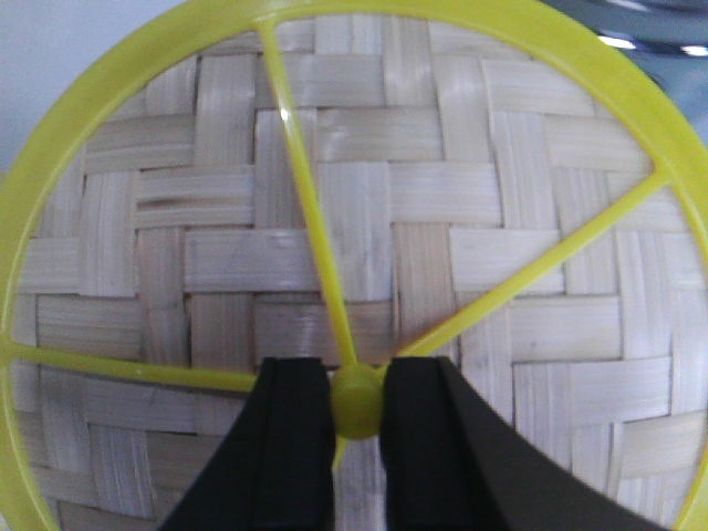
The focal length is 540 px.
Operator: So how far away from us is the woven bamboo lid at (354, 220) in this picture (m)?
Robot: That's 0.125m.
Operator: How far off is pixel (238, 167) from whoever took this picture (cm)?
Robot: It's roughly 12.7cm from the lens.
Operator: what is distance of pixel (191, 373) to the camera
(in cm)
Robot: Roughly 12.3cm from the viewpoint.
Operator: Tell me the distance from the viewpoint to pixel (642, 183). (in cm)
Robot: Its depth is about 13.7cm.
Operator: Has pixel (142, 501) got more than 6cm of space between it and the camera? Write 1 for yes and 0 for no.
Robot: 1
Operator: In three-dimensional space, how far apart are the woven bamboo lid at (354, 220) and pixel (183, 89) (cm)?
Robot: Approximately 5.4cm.
